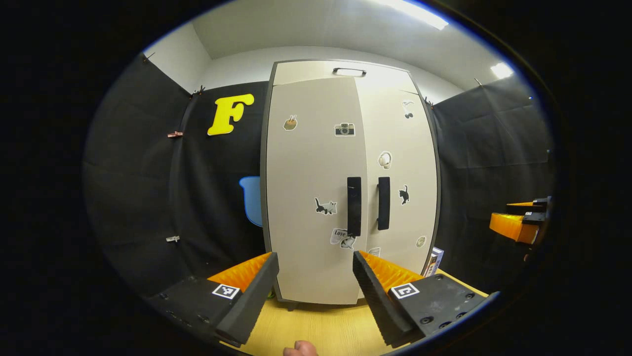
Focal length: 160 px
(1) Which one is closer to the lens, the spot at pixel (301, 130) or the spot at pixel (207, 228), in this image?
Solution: the spot at pixel (301, 130)
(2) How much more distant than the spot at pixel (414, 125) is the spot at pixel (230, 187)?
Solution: ~421 mm
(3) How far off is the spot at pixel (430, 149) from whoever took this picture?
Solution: ~371 mm
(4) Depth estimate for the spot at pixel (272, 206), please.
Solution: ~344 mm
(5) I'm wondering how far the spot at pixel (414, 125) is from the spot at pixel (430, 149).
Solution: ~94 mm
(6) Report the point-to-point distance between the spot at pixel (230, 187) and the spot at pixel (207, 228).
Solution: ~330 mm
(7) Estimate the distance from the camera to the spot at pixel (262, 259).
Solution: ~123 mm
